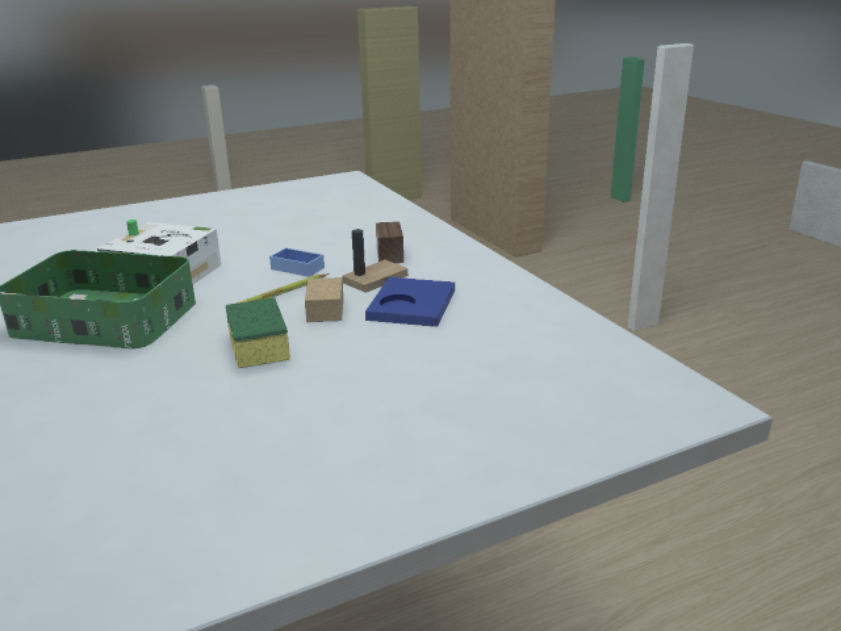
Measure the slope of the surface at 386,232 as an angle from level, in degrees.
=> 2
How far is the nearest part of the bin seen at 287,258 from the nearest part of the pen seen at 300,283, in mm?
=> 15
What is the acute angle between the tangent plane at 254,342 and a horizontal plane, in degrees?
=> 88
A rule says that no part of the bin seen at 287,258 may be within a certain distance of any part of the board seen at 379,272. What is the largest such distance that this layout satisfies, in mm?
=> 55
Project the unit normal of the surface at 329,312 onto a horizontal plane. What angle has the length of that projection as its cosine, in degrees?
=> 0
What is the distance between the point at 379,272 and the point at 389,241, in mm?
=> 68
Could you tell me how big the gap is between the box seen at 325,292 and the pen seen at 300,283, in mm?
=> 40
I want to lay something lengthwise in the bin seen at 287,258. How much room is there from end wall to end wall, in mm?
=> 64
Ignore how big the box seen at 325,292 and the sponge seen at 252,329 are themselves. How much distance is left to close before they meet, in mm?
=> 35
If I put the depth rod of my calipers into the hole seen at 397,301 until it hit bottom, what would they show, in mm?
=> 9
